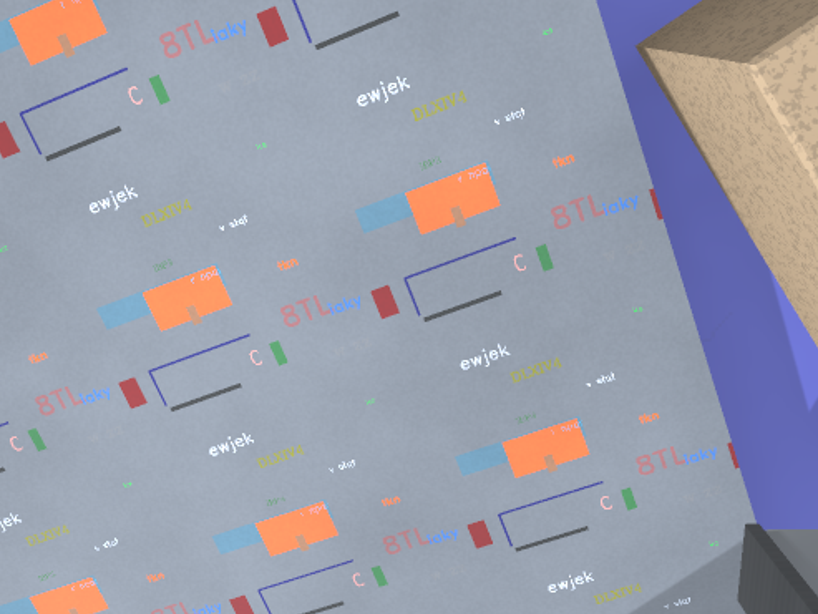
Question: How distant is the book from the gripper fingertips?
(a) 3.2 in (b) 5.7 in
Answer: (a)

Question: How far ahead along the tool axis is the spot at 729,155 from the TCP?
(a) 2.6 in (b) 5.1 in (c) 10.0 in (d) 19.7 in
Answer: (a)

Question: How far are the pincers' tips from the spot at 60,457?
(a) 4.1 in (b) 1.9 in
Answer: (a)

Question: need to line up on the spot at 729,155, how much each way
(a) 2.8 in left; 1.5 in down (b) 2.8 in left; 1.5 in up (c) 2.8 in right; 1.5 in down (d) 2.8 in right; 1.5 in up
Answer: (d)

